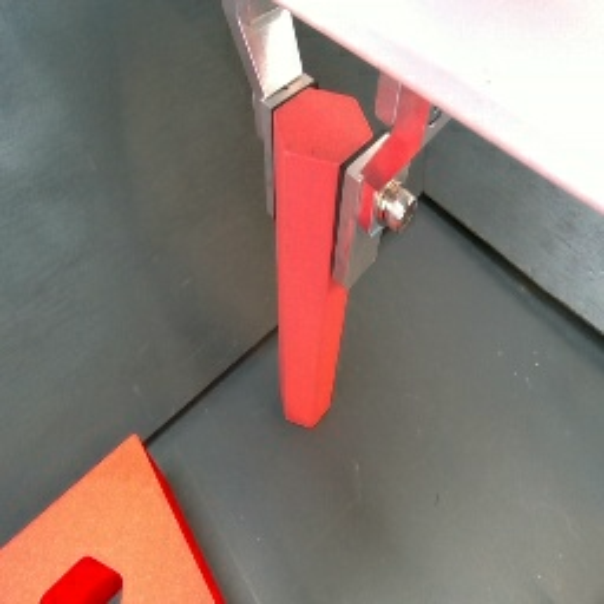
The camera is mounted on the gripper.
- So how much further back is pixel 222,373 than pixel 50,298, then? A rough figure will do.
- 56 mm
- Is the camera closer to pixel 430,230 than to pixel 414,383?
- no
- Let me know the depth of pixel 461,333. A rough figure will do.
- 264 mm
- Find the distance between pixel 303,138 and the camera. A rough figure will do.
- 128 mm
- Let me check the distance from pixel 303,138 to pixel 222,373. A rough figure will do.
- 154 mm
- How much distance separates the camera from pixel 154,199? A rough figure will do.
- 217 mm
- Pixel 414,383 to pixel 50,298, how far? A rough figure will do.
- 219 mm
